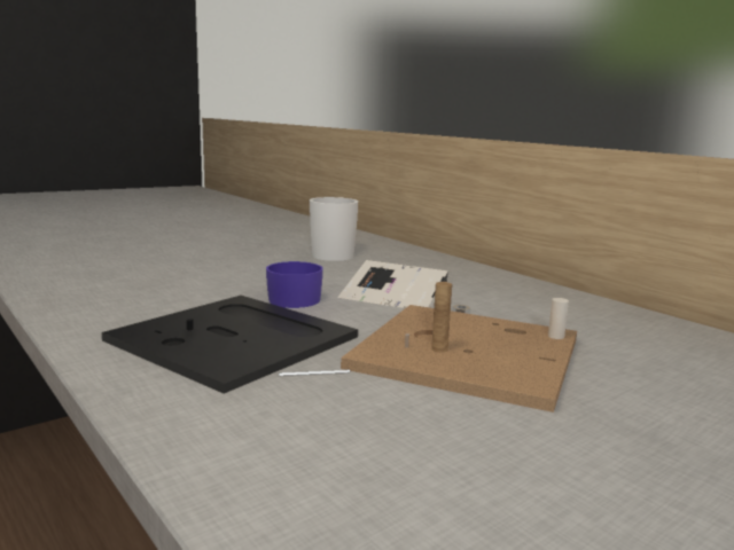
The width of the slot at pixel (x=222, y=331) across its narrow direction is 1.6 cm.
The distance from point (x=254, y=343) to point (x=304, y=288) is 14.8 cm.
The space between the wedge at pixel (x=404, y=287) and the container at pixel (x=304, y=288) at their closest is 2.3 cm.
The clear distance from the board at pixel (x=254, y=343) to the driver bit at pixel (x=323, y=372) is 0.7 cm.
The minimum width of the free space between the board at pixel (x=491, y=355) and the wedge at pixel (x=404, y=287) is 1.8 cm.
